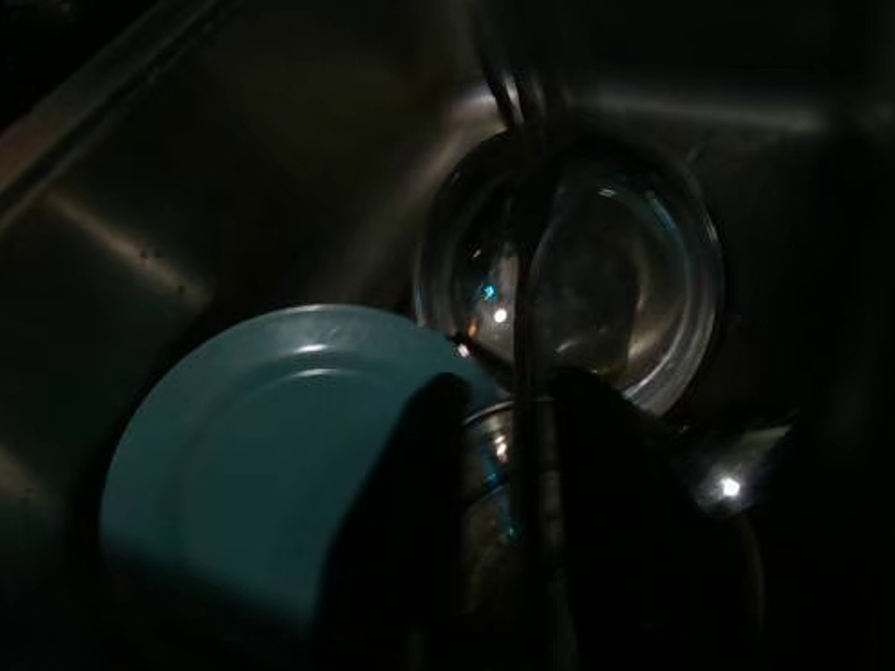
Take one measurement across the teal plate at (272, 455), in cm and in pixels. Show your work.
Real span ≈ 17.3 cm
Edge pixels: (168, 580), (390, 315)
Span in pixels = √((390 − 168)² + (580 − 315)²) = 346 px
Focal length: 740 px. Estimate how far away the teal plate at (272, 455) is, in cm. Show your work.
Depth = focal length × real span / span in pixels = 740 × 17.3 / 346 = 37.0 cm
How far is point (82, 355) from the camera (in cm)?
33.9
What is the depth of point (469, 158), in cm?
44.9
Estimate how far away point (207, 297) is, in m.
0.390
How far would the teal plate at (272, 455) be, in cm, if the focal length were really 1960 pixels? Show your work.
Depth = focal length × real span / span in pixels = 1960 × 17.3 / 346 = 98.0 cm
